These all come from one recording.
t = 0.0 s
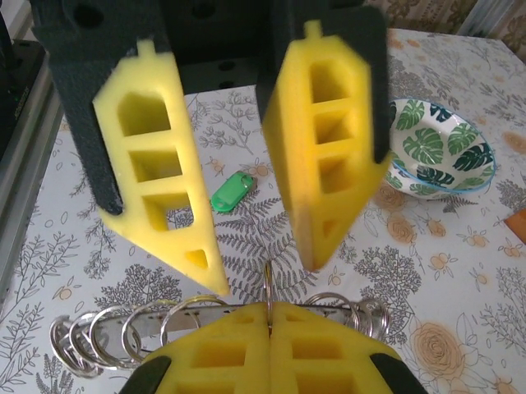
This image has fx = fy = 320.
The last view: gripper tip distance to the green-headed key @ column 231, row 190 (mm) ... 205
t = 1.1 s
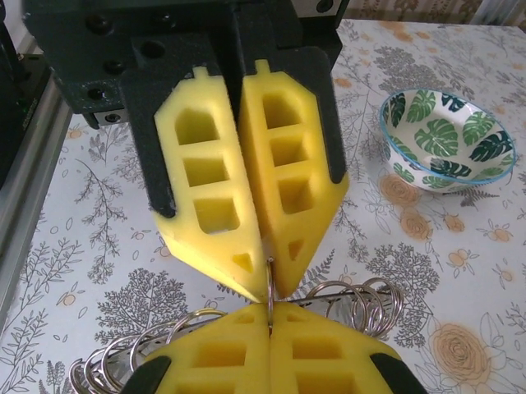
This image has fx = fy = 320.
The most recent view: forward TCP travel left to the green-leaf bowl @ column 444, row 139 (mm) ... 258
